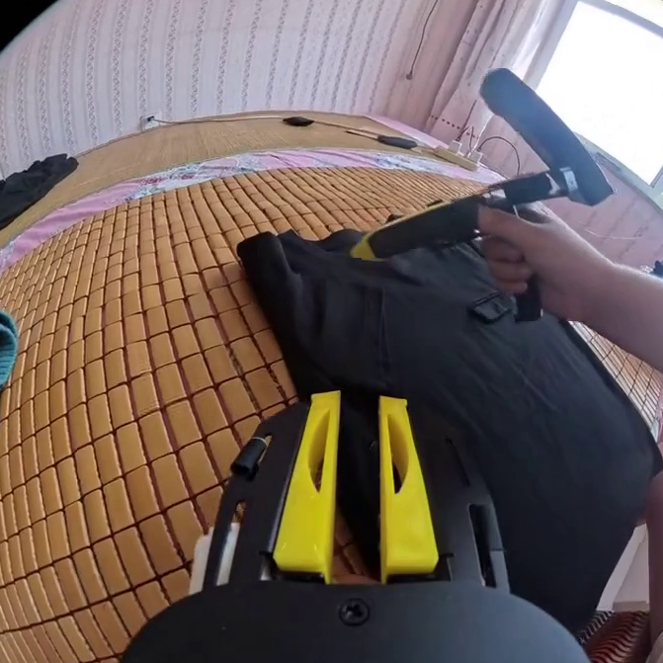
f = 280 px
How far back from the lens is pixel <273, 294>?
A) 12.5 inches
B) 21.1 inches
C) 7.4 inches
A) 12.5 inches
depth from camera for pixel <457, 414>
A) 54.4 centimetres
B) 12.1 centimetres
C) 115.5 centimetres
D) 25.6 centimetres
D) 25.6 centimetres
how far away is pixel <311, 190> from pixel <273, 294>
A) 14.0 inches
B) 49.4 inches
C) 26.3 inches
A) 14.0 inches
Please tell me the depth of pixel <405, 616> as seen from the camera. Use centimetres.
3.2 centimetres
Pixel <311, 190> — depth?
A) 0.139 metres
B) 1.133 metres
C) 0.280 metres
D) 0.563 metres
D) 0.563 metres
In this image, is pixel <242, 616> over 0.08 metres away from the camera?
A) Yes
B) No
B) No
